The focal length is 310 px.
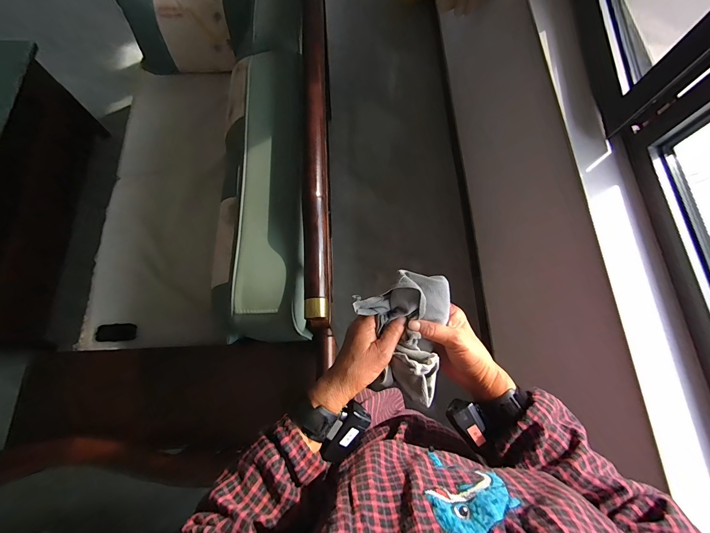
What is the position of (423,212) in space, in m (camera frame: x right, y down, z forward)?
(0.377, -0.299, 1.733)

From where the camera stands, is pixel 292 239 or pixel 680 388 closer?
pixel 292 239

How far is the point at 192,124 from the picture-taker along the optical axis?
1.308m

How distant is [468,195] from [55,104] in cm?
188.6

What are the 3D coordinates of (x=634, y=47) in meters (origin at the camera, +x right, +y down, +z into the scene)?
(0.720, -0.565, 0.811)

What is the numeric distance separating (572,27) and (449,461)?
1.204m

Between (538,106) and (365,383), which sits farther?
(538,106)

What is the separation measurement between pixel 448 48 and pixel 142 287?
196.3 centimetres

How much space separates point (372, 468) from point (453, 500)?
0.071 meters

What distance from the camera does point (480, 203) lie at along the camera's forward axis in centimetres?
138.1

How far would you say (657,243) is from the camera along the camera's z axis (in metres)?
0.718

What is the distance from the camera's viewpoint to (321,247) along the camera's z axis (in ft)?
1.722

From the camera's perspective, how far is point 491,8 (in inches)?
44.74

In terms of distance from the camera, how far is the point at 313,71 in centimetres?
60.9

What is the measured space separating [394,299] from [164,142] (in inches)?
50.79

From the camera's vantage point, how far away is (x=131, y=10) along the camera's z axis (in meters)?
1.171

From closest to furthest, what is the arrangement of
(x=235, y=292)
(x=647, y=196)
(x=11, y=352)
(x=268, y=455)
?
(x=268, y=455), (x=235, y=292), (x=647, y=196), (x=11, y=352)

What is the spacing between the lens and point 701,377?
2.111 feet

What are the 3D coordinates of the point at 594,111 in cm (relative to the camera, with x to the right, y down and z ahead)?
(63.6, -41.1, 83.4)

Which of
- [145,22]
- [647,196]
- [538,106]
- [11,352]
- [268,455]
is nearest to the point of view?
[268,455]

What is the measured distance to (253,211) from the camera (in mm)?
584

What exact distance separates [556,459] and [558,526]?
166 millimetres

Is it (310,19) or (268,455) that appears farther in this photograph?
(310,19)
